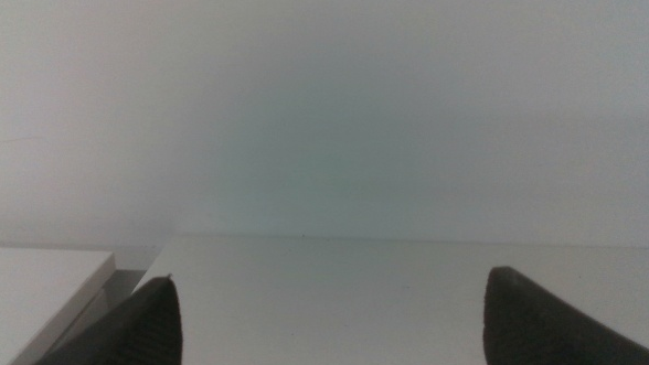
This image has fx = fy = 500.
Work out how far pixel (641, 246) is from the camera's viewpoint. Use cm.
66.0 centimeters
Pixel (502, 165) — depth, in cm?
63.0 centimeters
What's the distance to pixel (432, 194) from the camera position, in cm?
64.5 centimeters
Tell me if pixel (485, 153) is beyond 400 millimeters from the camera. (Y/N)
Y
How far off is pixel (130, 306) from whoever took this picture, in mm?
99 millimeters
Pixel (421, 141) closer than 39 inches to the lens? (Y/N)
Y
